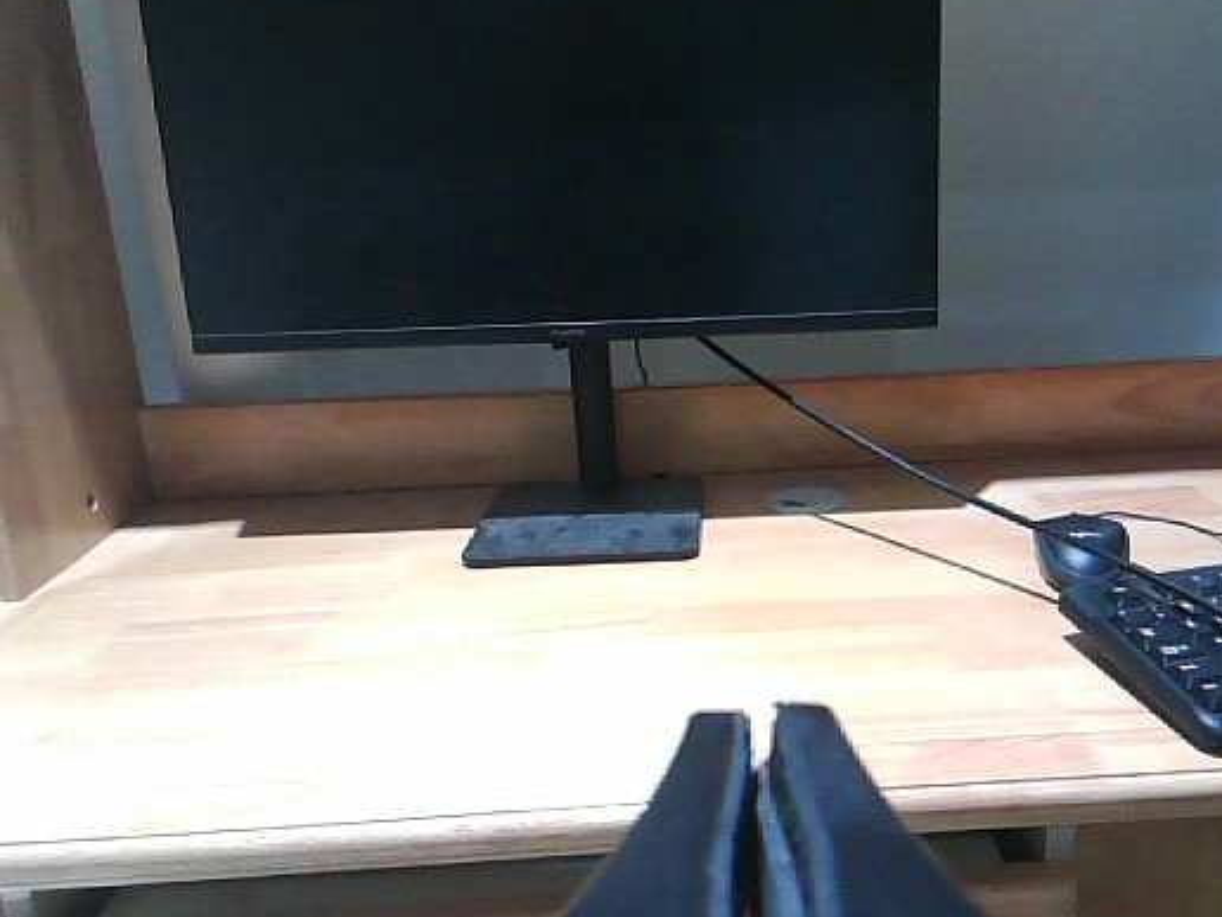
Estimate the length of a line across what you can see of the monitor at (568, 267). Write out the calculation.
Real size ≈ 54.7 cm
Opposite edges: (181, 267), (936, 267)
Size in the image = 936 − 181 = 755 px
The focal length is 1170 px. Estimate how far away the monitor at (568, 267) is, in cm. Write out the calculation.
Distance from the camera = focal length × real size / size in the image = 1170 × 54.7 / 755 = 84.8 cm
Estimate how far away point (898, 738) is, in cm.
61.9
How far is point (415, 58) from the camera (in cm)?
81.8
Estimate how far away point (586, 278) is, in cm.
87.9
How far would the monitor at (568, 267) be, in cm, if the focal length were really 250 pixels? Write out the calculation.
Distance from the camera = focal length × real size / size in the image = 250 × 54.7 / 755 = 18.1 cm
